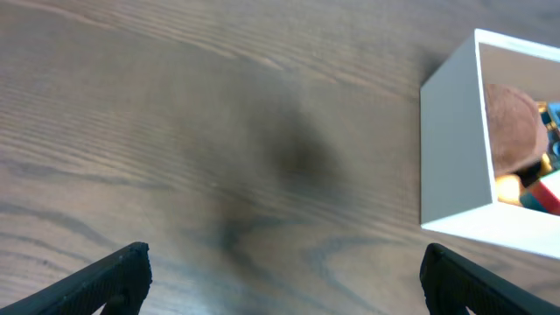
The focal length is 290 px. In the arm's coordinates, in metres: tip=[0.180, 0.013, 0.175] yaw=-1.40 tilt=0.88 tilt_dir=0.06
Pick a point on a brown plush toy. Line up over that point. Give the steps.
Brown plush toy: at (516, 126)
Going straight down, the gripper lands at: (256, 274)
Offset right in the picture: about 0.237 m
Offset up in the picture: about 0.129 m
Picture right, in the arm's axes = (cos(yaw), sin(yaw)) = (cos(-1.40), sin(-1.40)) = (0.170, -0.985)
Picture up, in the arm's axes = (-sin(yaw), cos(yaw)) = (0.985, 0.170)
Move = offset right * picture right + offset up * picture up = 0.237 * (0.170, -0.985) + 0.129 * (0.985, 0.170) = (0.167, -0.212) m
Goal = tip + move = (0.180, 0.013) + (0.167, -0.212) = (0.347, -0.199) m
Distance to move = sqrt(0.167^2 + (-0.212)^2) = 0.270 m
Already lined up (within 0.02 m)? 0.270 >= 0.02, so no
